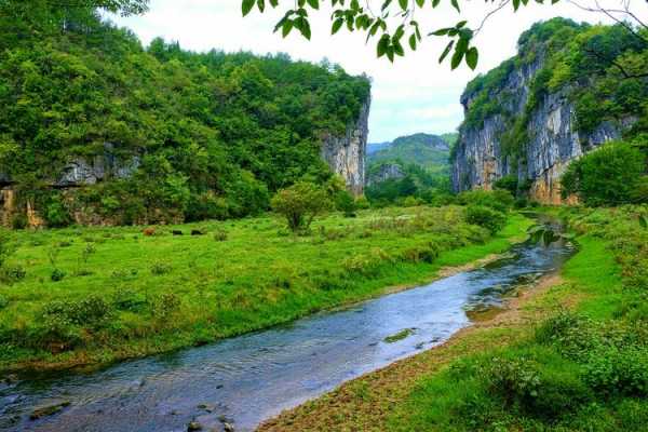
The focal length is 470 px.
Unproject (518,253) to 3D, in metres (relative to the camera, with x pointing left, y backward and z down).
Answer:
(-15.17, -36.91, 2.90)

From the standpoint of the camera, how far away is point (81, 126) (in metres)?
62.9

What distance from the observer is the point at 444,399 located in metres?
9.41

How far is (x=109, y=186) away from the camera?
61.7 meters

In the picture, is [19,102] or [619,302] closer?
[619,302]

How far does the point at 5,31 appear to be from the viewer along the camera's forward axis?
64.4 meters

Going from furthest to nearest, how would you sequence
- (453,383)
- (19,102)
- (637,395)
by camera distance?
1. (19,102)
2. (453,383)
3. (637,395)

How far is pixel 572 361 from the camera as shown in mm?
10172

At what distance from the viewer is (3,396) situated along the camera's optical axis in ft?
39.3

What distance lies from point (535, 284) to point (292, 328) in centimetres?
1361

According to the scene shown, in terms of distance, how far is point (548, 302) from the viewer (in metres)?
19.0

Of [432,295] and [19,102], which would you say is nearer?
[432,295]

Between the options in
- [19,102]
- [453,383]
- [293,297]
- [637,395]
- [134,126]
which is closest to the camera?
[637,395]

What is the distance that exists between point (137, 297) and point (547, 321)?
45.3 feet

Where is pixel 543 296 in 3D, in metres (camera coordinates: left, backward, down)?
(-9.55, -20.61, 3.50)

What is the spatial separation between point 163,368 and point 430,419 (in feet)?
27.6

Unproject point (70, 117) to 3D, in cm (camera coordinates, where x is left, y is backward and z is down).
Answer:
(3365, -6300, -1313)

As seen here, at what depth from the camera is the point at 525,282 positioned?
25.2 meters

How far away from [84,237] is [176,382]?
30.1 metres

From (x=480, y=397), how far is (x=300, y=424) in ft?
11.7

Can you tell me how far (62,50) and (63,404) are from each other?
75.8m

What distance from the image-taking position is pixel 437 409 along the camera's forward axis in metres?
9.05
